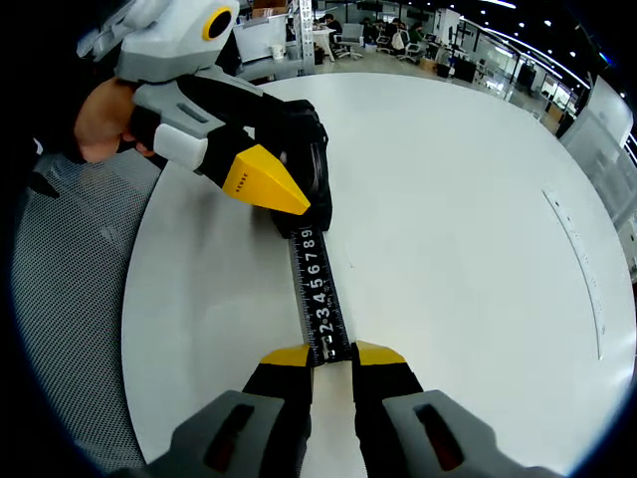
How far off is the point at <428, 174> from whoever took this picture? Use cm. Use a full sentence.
The point at <428, 174> has a depth from the camera of 19.8 centimeters.
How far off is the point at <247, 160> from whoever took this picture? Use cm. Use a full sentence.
The point at <247, 160> has a depth from the camera of 9.8 centimeters.
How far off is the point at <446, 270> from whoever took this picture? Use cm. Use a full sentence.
The point at <446, 270> has a depth from the camera of 14.7 centimeters.
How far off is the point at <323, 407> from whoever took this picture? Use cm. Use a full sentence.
The point at <323, 407> has a depth from the camera of 10.5 centimeters.
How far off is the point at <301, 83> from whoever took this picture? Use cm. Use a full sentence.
The point at <301, 83> has a depth from the camera of 35.8 centimeters.
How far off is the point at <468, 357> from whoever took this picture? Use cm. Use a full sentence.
The point at <468, 357> has a depth from the camera of 11.2 centimeters.
